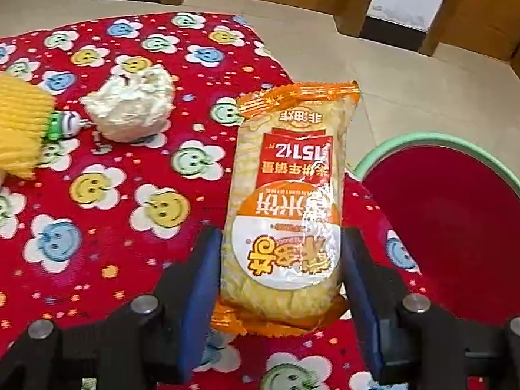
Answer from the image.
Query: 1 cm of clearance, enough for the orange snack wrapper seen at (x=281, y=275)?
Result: No
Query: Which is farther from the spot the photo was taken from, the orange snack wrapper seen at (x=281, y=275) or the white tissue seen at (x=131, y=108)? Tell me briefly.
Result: That's the white tissue.
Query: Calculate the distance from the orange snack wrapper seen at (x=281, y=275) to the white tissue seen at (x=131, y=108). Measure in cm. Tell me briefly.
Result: The distance is about 15.9 cm.
